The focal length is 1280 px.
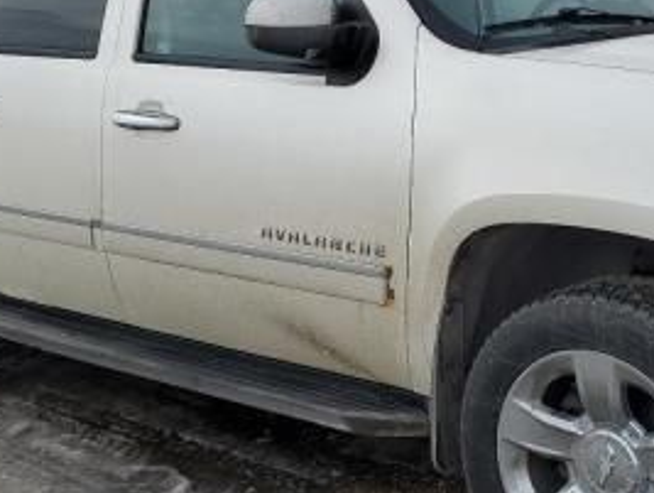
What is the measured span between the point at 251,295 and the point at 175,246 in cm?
30

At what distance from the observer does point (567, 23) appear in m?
3.43

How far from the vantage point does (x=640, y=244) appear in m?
2.95

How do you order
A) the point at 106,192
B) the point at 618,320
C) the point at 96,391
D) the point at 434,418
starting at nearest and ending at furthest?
the point at 618,320
the point at 434,418
the point at 106,192
the point at 96,391

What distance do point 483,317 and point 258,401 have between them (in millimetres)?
698

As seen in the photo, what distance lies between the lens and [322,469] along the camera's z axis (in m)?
4.06

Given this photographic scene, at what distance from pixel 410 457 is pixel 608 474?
135 cm

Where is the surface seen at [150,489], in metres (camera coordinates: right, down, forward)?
(-0.53, 0.74, 3.96)

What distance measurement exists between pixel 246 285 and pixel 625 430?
4.00 ft

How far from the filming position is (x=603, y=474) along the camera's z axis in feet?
9.47

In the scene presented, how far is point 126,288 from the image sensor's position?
402 cm

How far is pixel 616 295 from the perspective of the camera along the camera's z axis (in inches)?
111

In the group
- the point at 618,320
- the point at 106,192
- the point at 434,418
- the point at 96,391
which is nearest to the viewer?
the point at 618,320

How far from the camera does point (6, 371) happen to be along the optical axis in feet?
17.3

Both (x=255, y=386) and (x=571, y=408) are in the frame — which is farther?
(x=255, y=386)

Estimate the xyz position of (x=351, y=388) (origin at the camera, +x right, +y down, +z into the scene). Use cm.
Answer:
(7, 39, 351)

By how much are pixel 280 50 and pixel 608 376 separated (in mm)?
1139

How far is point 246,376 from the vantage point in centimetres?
370

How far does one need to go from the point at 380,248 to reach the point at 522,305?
1.28 feet

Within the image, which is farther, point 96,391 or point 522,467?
point 96,391

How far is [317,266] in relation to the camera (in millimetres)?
3392

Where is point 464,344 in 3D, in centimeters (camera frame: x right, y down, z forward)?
(35, 25, 324)

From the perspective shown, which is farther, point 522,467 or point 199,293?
point 199,293
